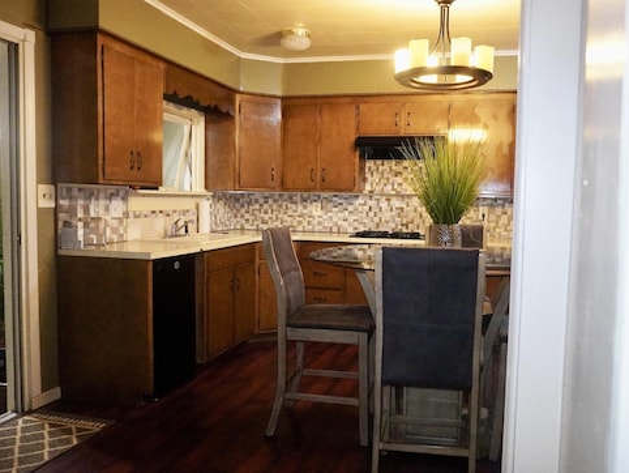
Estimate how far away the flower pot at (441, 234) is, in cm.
247.5
